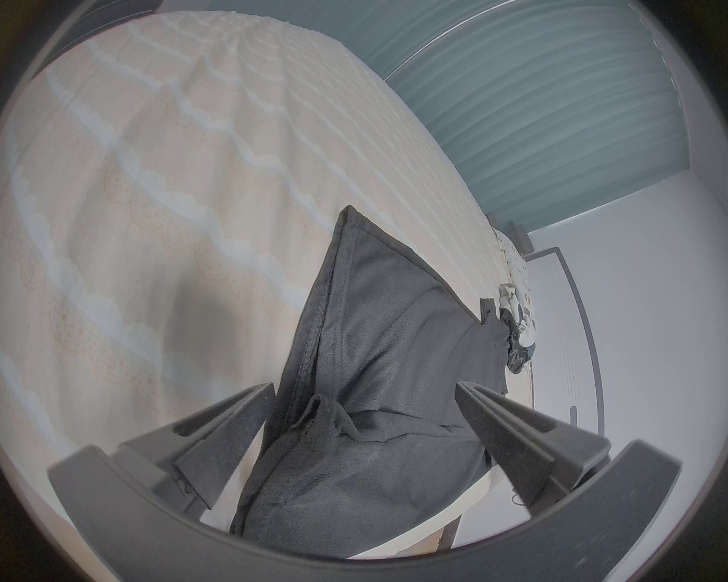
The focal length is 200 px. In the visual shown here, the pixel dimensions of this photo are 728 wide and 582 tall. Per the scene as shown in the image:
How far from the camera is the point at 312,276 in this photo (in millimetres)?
145

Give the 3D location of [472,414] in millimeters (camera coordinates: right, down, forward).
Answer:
(49, 55, 72)

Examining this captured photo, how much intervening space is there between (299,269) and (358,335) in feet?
0.223

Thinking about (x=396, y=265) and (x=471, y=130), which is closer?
(x=396, y=265)

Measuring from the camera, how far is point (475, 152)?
1.052 m

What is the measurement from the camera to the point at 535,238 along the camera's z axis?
1.422 m

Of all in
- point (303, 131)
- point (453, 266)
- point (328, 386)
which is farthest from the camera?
point (453, 266)

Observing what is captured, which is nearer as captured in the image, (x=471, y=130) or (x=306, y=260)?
(x=306, y=260)

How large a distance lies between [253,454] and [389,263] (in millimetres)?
195

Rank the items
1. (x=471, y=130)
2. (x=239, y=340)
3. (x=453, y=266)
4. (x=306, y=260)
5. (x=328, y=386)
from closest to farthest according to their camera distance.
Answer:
(x=239, y=340) < (x=328, y=386) < (x=306, y=260) < (x=453, y=266) < (x=471, y=130)

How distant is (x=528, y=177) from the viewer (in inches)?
41.61

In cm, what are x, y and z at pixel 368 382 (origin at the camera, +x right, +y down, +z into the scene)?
(0.4, 6.9, 14.2)

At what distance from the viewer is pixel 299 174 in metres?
0.160

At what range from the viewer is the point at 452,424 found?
20.8 cm

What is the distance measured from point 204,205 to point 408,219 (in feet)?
0.845

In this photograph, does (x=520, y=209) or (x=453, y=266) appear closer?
(x=453, y=266)

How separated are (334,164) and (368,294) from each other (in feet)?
0.511

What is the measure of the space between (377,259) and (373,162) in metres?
0.179

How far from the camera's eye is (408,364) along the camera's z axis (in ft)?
0.600

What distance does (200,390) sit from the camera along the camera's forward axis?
7.5cm

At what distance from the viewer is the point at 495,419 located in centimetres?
5.7

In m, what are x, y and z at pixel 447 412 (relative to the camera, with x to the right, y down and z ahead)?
(0.106, 0.151, 0.210)

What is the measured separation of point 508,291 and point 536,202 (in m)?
1.223
